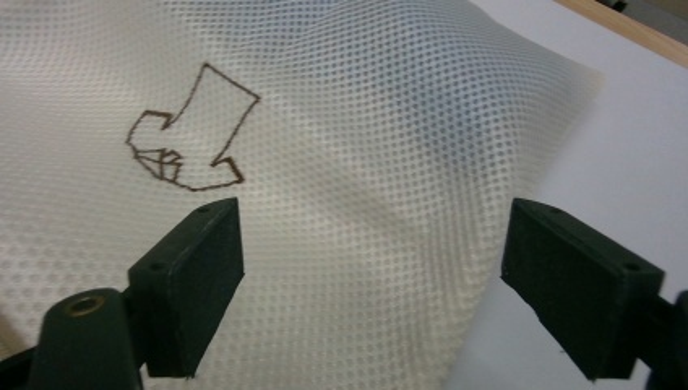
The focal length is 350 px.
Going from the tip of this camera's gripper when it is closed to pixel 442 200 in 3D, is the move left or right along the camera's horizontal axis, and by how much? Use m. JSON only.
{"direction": "right", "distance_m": 0.034}

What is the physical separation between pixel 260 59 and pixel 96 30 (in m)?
0.089

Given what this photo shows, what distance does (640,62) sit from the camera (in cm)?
26.9

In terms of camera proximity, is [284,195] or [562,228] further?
[284,195]

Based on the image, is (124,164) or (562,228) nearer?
(562,228)

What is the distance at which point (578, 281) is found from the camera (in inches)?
2.90

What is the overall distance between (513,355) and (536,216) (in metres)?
0.081

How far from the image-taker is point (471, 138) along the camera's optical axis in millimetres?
156

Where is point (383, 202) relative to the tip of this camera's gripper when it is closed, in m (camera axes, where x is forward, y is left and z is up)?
(0.043, -0.009, 0.003)

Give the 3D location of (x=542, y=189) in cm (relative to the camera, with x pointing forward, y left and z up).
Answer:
(18.5, -10.5, 0.3)

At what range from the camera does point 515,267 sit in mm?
93

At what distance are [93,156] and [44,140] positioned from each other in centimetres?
2.2

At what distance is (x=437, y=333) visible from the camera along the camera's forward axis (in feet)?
0.424

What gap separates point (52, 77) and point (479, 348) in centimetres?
22.8

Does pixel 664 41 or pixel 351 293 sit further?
pixel 664 41

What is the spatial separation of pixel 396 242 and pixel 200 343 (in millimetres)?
92

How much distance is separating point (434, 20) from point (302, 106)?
0.268 ft

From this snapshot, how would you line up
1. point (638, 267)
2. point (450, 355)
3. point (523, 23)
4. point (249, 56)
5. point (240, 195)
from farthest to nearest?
point (523, 23)
point (249, 56)
point (240, 195)
point (450, 355)
point (638, 267)

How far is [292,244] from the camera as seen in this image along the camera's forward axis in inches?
5.63

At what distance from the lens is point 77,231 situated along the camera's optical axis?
0.414 ft

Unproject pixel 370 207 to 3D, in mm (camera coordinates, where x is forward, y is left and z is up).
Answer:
(154, -12, -5)

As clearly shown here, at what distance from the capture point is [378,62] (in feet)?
0.564

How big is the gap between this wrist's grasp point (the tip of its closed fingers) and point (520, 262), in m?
0.044

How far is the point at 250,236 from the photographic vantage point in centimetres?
14.2

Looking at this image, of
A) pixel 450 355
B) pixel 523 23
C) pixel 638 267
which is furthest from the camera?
pixel 523 23

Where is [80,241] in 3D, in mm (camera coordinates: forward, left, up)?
(124, 93, -17)

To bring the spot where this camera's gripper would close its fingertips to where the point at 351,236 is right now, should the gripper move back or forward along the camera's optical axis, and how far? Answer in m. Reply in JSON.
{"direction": "forward", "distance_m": 0.036}
